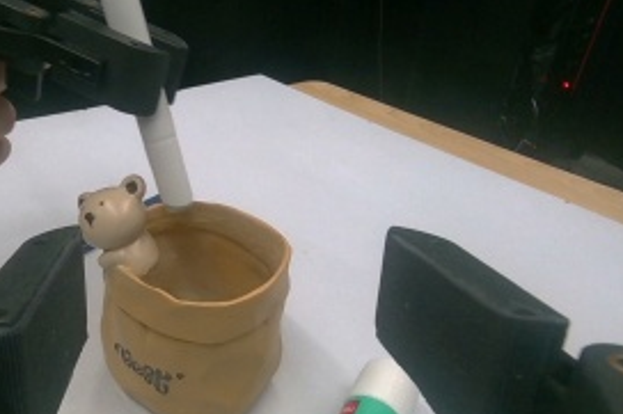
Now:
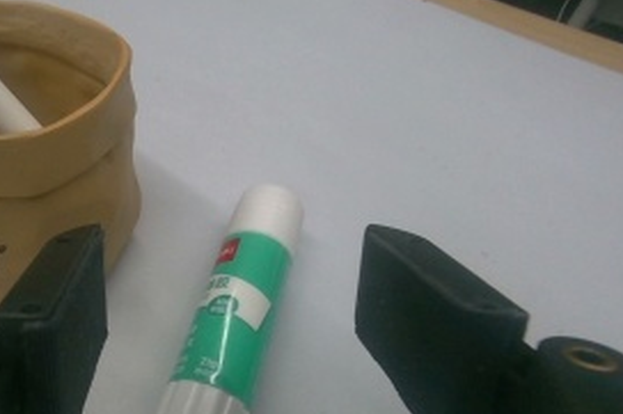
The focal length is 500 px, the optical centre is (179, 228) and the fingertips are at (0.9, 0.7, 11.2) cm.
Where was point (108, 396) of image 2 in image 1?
out of view
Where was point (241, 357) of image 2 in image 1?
out of view
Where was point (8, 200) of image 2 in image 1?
[194, 343]
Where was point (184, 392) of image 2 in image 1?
out of view
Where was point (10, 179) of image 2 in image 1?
[200, 331]
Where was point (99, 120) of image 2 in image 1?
[264, 297]
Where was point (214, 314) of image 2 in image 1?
out of view
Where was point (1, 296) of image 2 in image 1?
[169, 413]
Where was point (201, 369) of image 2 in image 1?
out of view
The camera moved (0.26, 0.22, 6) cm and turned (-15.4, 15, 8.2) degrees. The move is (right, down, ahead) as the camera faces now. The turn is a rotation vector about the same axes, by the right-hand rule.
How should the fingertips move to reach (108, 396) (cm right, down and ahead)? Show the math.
In image 1: out of view, so can't triangulate
Depth by eye ≈ 15.2 cm
Right of the camera = (x - centre x) * depth / focal length = (108 - 179) * 15.2 / 500 = -2.2 cm
Down from the camera = (y - centre y) * depth / focal length = (396 - 228) * 15.2 / 500 = 5.1 cm
From the fingertips = (right, down, depth) - fingertips = (-2.2, 5.1, 15.2) - (0.9, 0.7, 11.2) = (-3.1, 4.4, 4.0) cm
Is that point where the fingertips would close? no
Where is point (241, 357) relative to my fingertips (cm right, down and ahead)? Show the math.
In image 1: out of view, so can't triangulate
Depth by eye ≈ 13.8 cm
Right of the camera = (x - centre x) * depth / focal length = (241 - 179) * 13.8 / 500 = 1.7 cm
Down from the camera = (y - centre y) * depth / focal length = (357 - 228) * 13.8 / 500 = 3.6 cm
From the fingertips = (right, down, depth) - fingertips = (1.7, 3.6, 13.8) - (0.9, 0.7, 11.2) = (0.8, 2.9, 2.6) cm
Is that point where the fingertips would close? no
